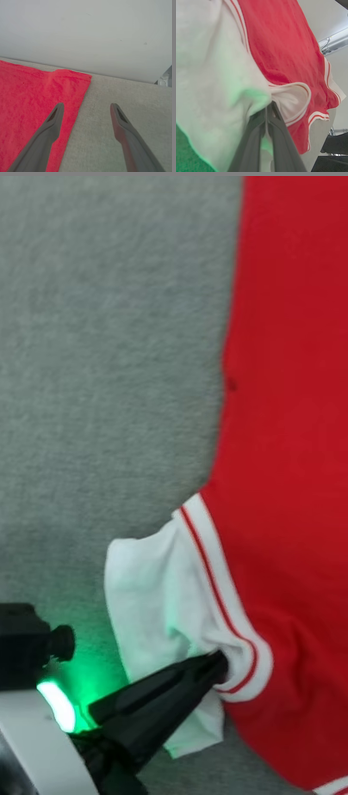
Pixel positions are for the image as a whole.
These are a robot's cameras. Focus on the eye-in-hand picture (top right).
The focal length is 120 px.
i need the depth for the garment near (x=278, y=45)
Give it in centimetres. 15.0
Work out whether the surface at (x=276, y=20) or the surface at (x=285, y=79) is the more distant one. surface at (x=276, y=20)
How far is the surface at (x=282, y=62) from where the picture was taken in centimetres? 15.1
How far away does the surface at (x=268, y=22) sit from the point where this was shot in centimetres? 14.8
